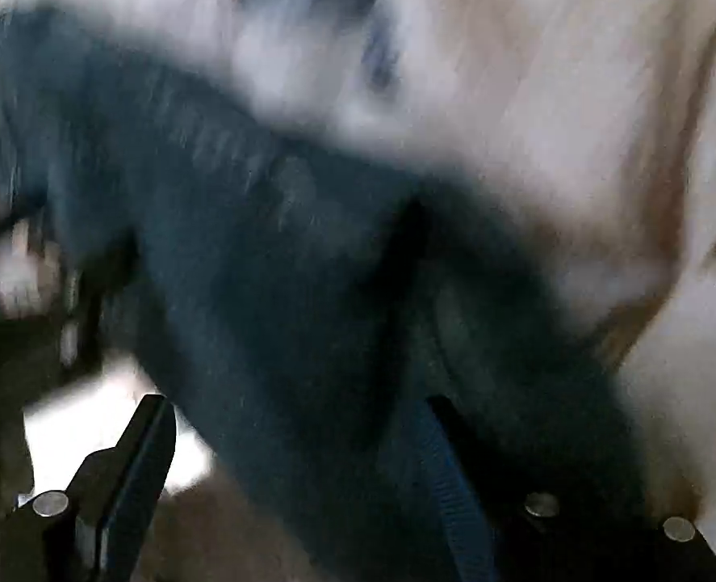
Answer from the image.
> Which one is closer up, the point at (626, 180) or the point at (533, 265)?
the point at (626, 180)
> Of the two, the point at (672, 239) and the point at (483, 246), which is closest to the camera?
the point at (672, 239)
> distance camera the point at (636, 43)
Answer in cm.
~7.4 centimeters
> How far back from the lens is the point at (502, 3), in cm?
~8.8 centimeters
> distance camera the point at (701, 158)
Answer in cm.
~7.6 centimeters
> If you stretched a string from the point at (533, 265) straight to the point at (636, 43), how long would it be, in cm?
~5.7 centimeters
